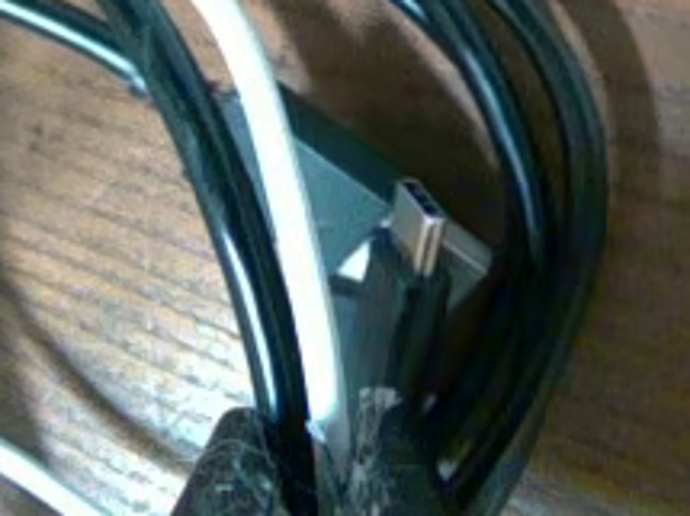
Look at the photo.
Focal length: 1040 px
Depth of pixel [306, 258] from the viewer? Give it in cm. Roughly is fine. Around 10 centimetres.
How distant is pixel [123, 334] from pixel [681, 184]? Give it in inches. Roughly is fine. Around 3 inches.
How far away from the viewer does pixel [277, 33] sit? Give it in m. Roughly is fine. Around 0.13 metres.
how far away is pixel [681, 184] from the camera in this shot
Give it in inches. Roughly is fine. Around 5 inches.
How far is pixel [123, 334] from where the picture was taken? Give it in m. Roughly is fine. Around 0.14 metres.
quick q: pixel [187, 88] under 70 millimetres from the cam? Nope.
